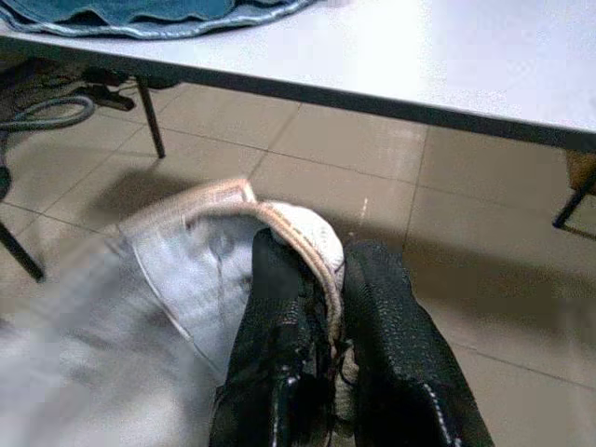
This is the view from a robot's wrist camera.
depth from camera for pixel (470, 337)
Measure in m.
0.894

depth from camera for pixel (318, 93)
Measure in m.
0.274

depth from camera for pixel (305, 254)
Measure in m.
0.073

